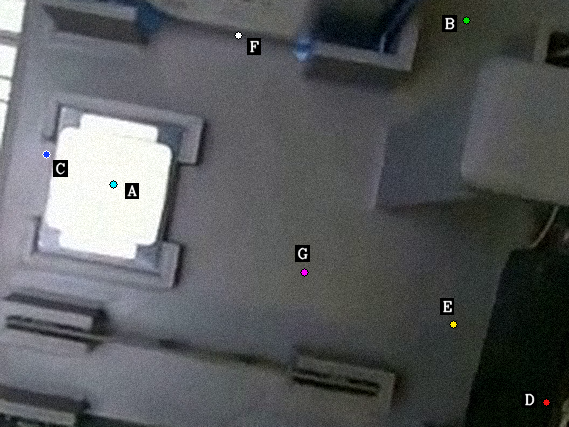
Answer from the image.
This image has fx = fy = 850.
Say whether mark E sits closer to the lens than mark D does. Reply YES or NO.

NO

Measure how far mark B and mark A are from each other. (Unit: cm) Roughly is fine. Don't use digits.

Fifteen centimetres

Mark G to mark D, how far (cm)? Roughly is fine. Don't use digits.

Ten centimetres

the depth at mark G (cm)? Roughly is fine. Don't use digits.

Thirty-three centimetres

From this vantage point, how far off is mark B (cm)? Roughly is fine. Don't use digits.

Thirty-four centimetres

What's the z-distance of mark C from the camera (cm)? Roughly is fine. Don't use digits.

Thirty-two centimetres

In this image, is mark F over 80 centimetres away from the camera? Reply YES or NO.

NO

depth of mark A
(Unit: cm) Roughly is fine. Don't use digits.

Thirty-one centimetres

